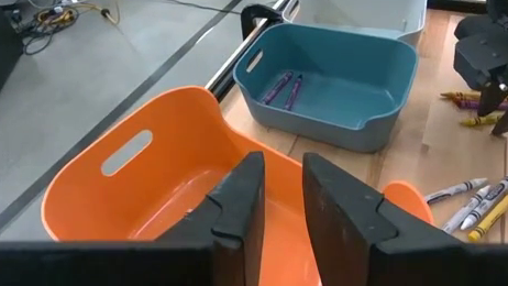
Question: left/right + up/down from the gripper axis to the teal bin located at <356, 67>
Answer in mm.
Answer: 134 millimetres to the right, then 63 millimetres down

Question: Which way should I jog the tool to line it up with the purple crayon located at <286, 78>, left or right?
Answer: Right

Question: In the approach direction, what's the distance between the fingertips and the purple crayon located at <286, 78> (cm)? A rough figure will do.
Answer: 42 centimetres

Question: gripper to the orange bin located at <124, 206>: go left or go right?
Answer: Left

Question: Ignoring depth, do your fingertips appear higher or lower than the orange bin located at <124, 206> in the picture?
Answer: Higher

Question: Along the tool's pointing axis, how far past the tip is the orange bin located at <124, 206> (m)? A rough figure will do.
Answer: 0.21 metres

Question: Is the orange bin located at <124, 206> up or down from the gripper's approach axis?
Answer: Down

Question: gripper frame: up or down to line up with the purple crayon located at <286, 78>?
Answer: Down

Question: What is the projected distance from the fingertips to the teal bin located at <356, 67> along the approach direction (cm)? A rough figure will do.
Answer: 38 centimetres

